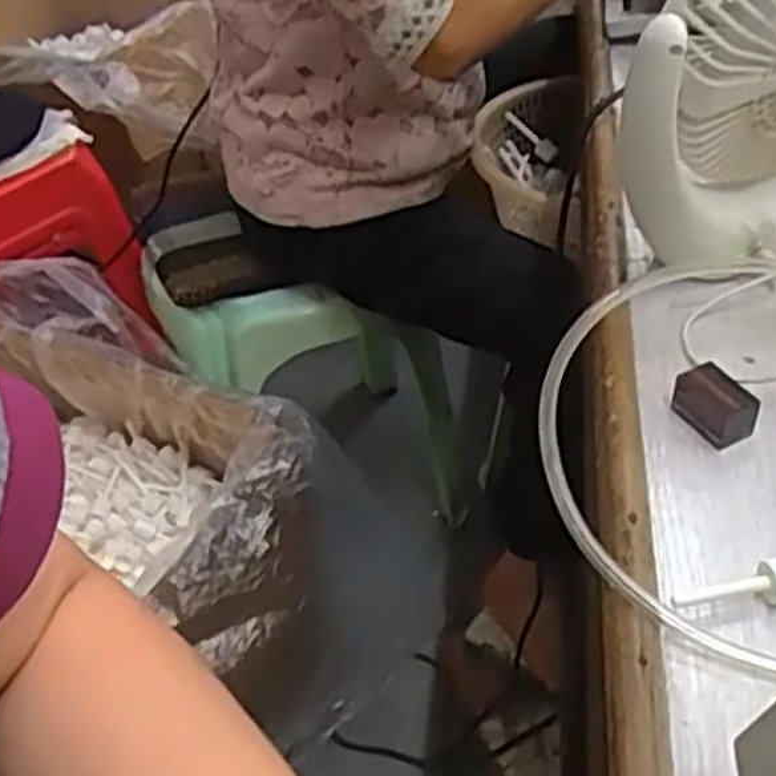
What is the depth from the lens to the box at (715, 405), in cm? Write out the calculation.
Opposite edges: (679, 373), (749, 436)
Physical span across the line of sight ≈ 4.8 cm
Span in the image = sqrt((749 - 679)^2 + (436 - 373)^2) = 94 px
Focal length ≈ 990 px
Depth = focal length * physical span / span in the image = 990 * 4.8 / 94 = 50.6 cm
